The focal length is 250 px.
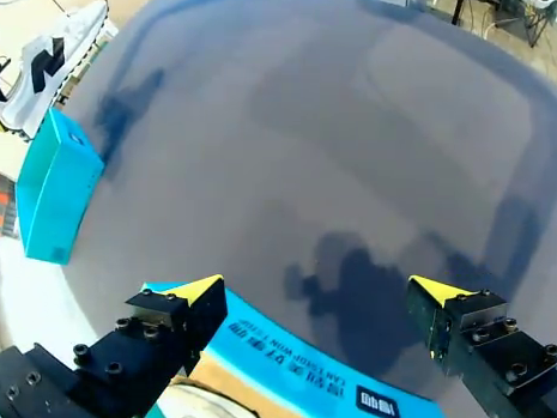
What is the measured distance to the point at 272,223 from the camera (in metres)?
0.347

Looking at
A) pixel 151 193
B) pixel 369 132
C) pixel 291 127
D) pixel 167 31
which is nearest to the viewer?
pixel 369 132

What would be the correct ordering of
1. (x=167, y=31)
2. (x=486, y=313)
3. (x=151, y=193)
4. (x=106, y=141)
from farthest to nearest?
(x=167, y=31) → (x=106, y=141) → (x=151, y=193) → (x=486, y=313)

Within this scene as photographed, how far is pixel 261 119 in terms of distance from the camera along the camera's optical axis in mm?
391

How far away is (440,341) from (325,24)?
541mm

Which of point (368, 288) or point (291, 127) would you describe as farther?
point (291, 127)

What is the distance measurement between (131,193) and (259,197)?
0.931ft

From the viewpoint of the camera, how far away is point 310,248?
32.4cm

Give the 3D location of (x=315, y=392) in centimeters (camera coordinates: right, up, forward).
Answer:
(2.6, -17.3, 19.1)

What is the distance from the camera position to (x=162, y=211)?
411mm

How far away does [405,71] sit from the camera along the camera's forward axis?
0.336m

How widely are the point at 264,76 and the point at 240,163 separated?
173 mm

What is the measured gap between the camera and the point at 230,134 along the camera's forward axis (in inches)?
15.82

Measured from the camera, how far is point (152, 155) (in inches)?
17.72

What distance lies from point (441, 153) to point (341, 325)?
270mm

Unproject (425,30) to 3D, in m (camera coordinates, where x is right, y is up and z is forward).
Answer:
(0.277, 0.348, 0.340)

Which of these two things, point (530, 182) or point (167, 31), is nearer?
point (530, 182)

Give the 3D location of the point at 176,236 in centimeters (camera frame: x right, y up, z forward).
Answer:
(-16.7, -4.7, 39.0)

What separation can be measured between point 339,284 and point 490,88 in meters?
0.414

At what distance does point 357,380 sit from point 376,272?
14.1 centimetres

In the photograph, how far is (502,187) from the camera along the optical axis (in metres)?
0.256

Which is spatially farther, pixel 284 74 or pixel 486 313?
pixel 284 74

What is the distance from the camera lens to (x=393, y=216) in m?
0.301
